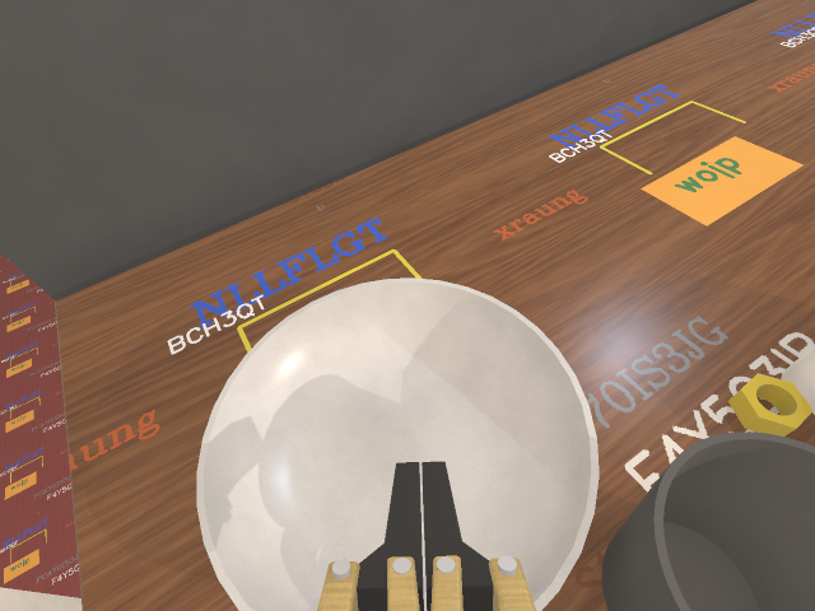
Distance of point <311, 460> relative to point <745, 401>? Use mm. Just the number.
218

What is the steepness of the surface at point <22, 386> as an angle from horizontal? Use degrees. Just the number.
0

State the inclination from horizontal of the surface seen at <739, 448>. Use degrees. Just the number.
86

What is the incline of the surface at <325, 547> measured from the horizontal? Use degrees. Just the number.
28

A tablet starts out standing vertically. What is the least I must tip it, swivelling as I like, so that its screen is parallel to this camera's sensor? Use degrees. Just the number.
51

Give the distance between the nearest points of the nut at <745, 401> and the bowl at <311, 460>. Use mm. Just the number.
91

